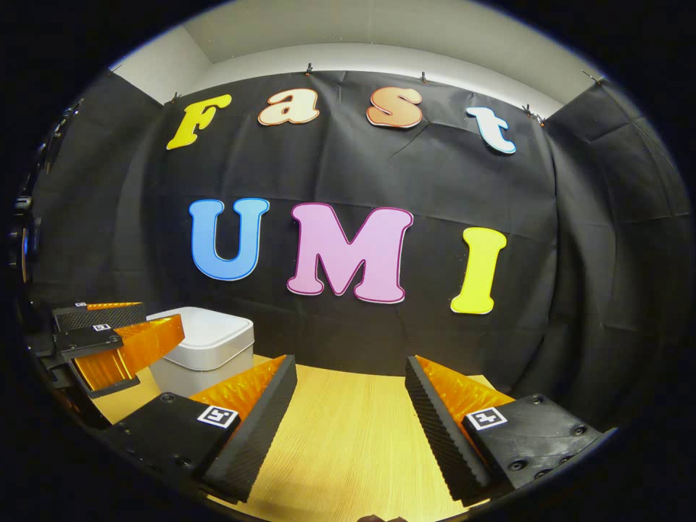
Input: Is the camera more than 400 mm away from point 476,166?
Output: Yes
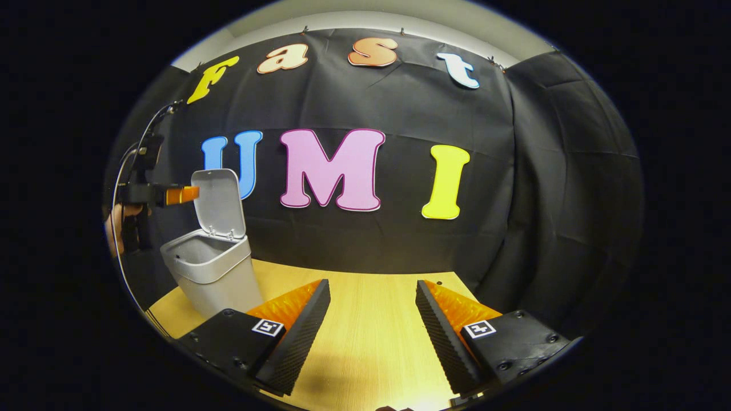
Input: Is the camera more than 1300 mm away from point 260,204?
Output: No
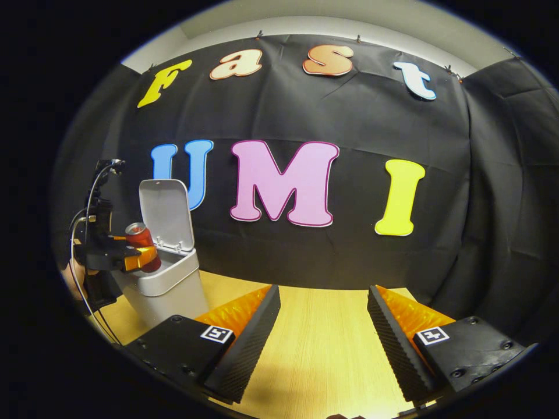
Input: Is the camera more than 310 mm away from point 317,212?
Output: Yes
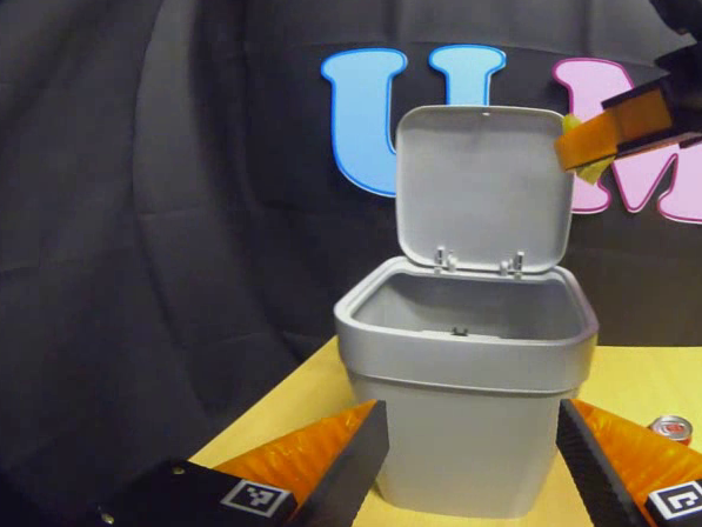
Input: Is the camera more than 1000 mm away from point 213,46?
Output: No
